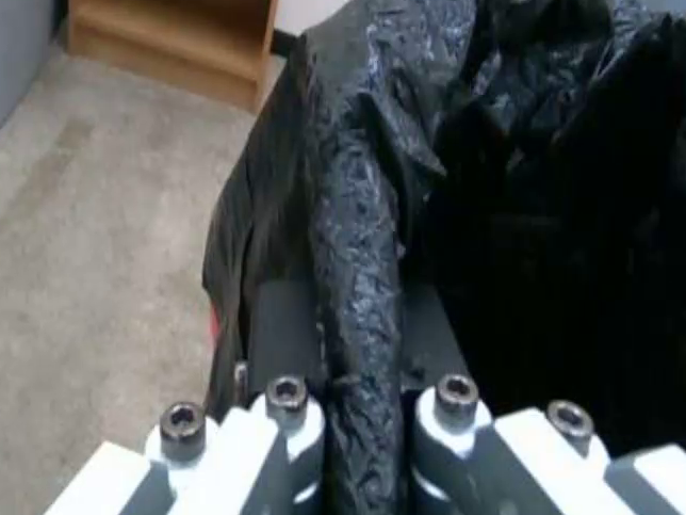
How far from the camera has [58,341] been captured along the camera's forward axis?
553mm

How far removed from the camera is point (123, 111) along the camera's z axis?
3.007 feet

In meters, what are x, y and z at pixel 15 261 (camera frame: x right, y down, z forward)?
(-0.405, 0.004, 0.605)

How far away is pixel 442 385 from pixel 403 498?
0.056 ft

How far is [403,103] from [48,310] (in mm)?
577

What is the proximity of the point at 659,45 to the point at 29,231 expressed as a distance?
693 millimetres

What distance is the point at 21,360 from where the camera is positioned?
52.1 centimetres

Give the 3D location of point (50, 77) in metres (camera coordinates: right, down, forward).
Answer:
(-0.536, -0.249, 0.909)

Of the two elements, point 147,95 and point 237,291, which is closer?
point 237,291

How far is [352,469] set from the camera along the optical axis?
0.093 meters

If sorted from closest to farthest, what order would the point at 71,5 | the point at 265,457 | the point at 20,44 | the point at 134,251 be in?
the point at 265,457 → the point at 134,251 → the point at 20,44 → the point at 71,5

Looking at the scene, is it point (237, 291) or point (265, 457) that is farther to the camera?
point (237, 291)

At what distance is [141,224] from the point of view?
730 millimetres

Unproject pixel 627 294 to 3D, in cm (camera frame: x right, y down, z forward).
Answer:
(11.0, 1.1, 21.4)

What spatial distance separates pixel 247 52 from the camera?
3.627 ft

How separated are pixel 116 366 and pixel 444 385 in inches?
21.26

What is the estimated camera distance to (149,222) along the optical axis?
29.16 inches

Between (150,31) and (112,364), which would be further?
(150,31)

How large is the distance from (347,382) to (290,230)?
4.2 cm

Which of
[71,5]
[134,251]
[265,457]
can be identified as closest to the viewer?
[265,457]

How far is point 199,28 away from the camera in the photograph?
111.5 cm

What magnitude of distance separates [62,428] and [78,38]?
723 mm

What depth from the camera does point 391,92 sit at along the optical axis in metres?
0.125
